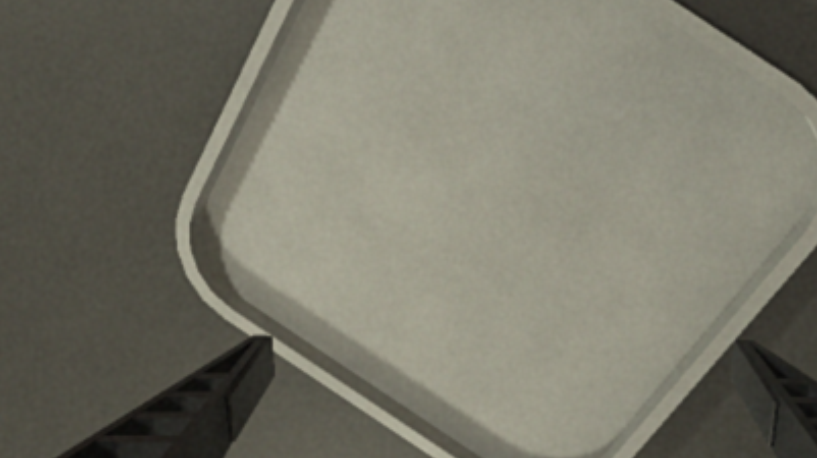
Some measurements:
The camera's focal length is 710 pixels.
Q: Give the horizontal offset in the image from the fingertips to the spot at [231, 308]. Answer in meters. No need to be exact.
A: 0.12 to the left
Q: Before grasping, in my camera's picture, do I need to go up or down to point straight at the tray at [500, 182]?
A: up
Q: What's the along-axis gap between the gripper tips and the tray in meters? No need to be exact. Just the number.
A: 0.11
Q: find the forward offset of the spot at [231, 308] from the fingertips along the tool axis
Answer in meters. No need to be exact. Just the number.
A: 0.12
